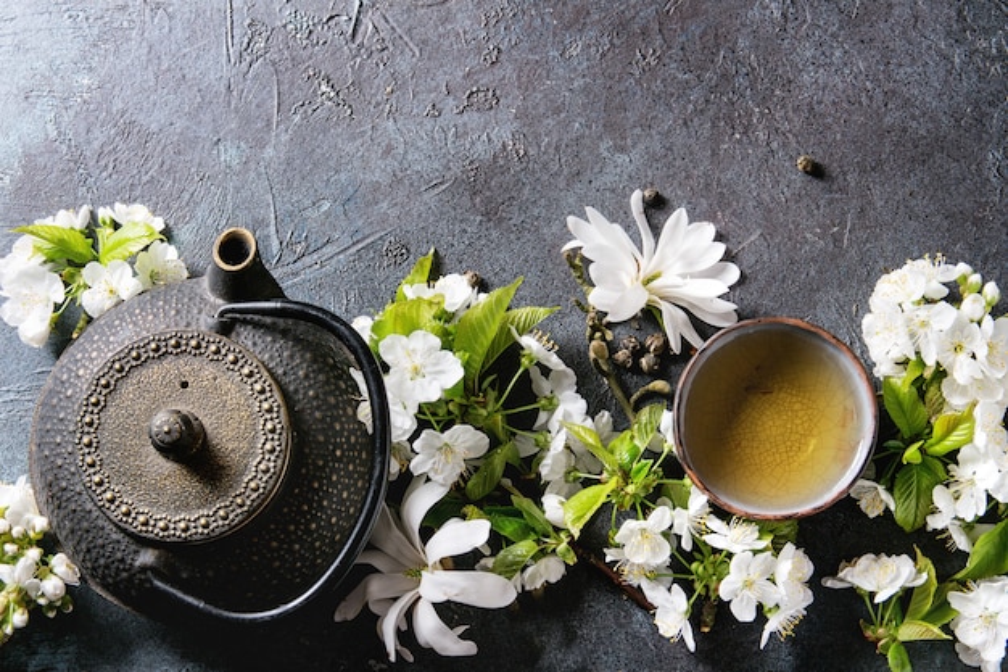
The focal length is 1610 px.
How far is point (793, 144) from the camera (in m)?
0.715
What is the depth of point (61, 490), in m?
0.618
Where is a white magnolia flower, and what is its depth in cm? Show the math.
Pixel: (422, 576)
Endpoints: (411, 659), (429, 482)
Apparent span = sqrt((429 - 411)**2 + (659 - 482)**2) = 178 px
Real span ~ 7.3 cm
Distance = focal length * real span / apparent span = 1610 * 7.3 / 178 = 66.0 cm
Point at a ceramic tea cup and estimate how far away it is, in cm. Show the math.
Pixel: (775, 418)
Endpoints: (675, 411), (875, 426)
Apparent span = sqrt((875 - 675)**2 + (426 - 411)**2) = 201 px
Real span ~ 8.2 cm
Distance = focal length * real span / apparent span = 1610 * 8.2 / 201 = 65.7 cm
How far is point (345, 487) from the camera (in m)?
0.615
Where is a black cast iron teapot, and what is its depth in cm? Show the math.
Pixel: (213, 445)
Endpoints: (126, 603), (290, 303)
Apparent span = sqrt((290 - 126)**2 + (603 - 303)**2) = 342 px
Real span ~ 12.8 cm
Distance = focal length * real span / apparent span = 1610 * 12.8 / 342 = 60.3 cm
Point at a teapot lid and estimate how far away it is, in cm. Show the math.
Pixel: (182, 435)
Endpoints: (82, 474), (282, 397)
Apparent span = sqrt((282 - 82)**2 + (474 - 397)**2) = 214 px
Real span ~ 7.9 cm
Distance = focal length * real span / apparent span = 1610 * 7.9 / 214 = 59.4 cm
